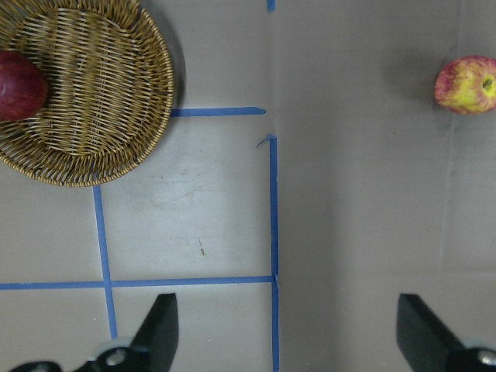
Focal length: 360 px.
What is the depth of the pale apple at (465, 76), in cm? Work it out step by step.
Real span ≈ 6.5 cm
Edge pixels: (465, 56), (465, 114)
Apparent span = 114 − 56 = 58 px
Depth = focal length × real span ÷ apparent span = 360 × 6.5 ÷ 58 = 40.3 cm
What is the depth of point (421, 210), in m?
0.493
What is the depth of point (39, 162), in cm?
44.6
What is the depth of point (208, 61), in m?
0.450
